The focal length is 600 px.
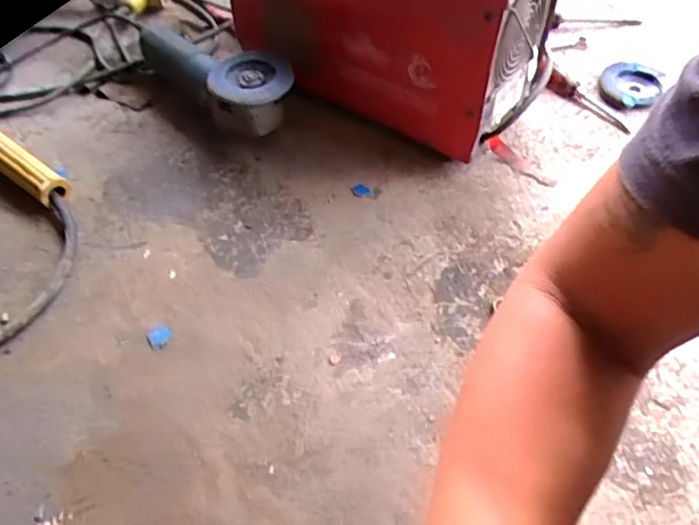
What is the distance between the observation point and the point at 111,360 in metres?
0.562

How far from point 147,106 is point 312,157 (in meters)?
0.249

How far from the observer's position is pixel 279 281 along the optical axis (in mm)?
617

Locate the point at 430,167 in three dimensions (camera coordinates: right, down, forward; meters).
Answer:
(0.097, -0.113, 0.716)

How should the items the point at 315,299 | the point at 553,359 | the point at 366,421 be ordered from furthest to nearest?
1. the point at 315,299
2. the point at 366,421
3. the point at 553,359

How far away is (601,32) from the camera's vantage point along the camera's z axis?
0.872 meters

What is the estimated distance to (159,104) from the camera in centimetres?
79.6

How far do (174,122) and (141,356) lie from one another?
0.340 m

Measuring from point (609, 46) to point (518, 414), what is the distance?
0.759m

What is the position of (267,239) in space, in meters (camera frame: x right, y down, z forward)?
(-0.090, -0.025, 0.654)

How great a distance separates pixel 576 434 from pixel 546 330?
0.055m

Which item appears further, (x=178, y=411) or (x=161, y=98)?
(x=161, y=98)

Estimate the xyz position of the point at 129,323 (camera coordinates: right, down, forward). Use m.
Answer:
(-0.218, 0.060, 0.593)

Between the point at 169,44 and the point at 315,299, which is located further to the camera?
the point at 169,44

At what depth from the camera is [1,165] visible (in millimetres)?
693

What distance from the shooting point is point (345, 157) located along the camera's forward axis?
0.721 meters

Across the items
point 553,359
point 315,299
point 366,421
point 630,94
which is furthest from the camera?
point 630,94

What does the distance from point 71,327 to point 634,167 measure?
51.7 centimetres

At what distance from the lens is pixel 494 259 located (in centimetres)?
63.3

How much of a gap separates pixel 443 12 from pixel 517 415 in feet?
1.426

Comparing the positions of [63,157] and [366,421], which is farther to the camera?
[63,157]

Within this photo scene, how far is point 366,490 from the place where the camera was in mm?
492

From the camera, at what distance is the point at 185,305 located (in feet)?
1.973
